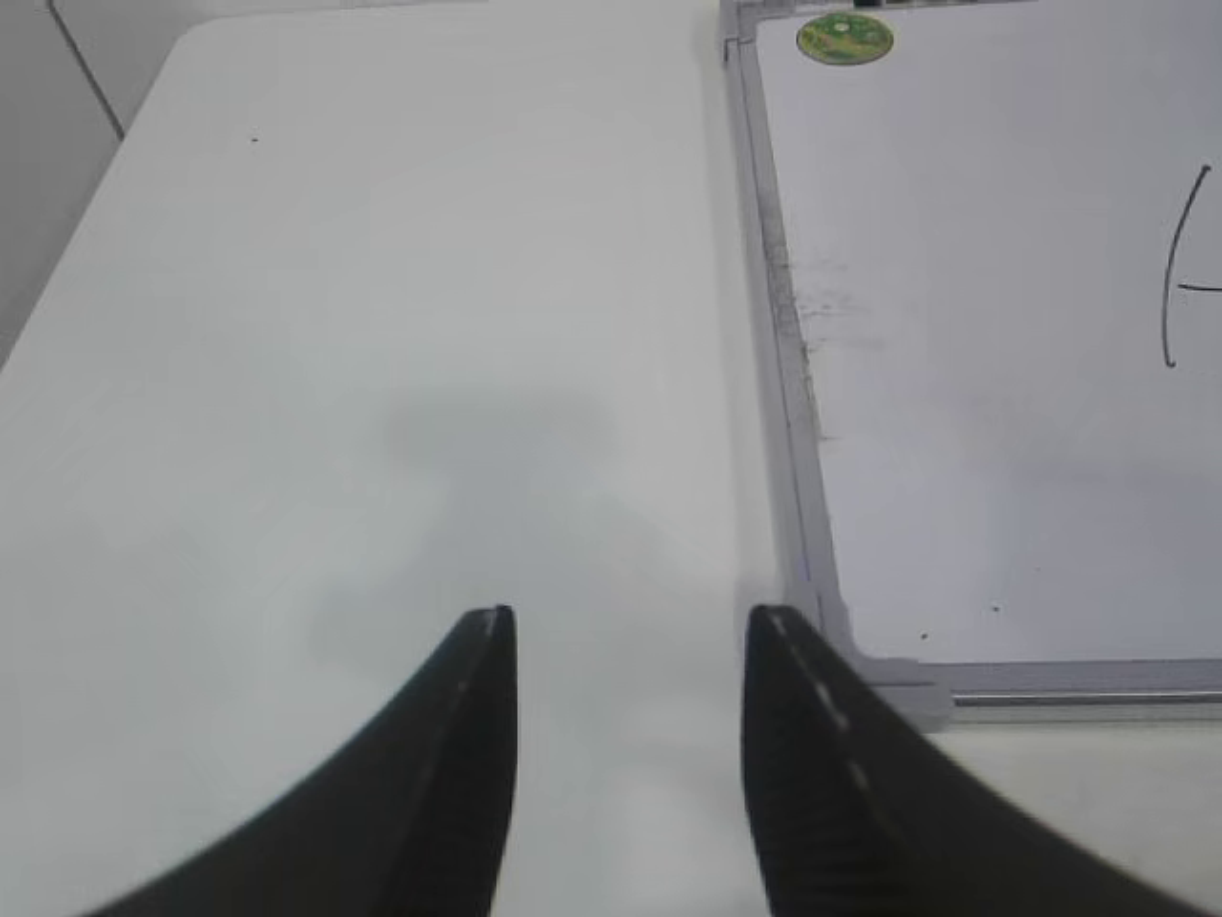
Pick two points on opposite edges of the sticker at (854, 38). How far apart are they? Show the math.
True span ≈ 5.5 cm
Edges: (797, 38), (892, 38)
Apparent span = 892 - 797 = 95 px
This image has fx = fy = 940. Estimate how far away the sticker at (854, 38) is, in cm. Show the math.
Distance from the camera = focal length · true span / apparent span = 940 · 5.5 / 95 = 54.4 cm
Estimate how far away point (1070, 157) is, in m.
0.47
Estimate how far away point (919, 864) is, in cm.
6.7
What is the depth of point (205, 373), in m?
0.44
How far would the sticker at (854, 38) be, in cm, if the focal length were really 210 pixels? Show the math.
Distance from the camera = focal length · true span / apparent span = 210 · 5.5 / 95 = 12.2 cm
